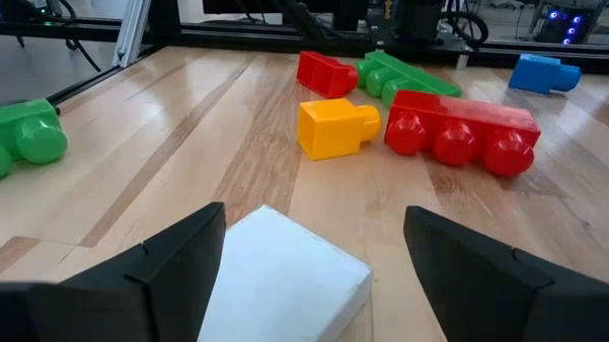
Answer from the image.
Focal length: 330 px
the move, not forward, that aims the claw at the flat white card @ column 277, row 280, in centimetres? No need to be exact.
left: 1 and down: 3
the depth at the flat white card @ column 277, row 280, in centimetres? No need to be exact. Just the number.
12
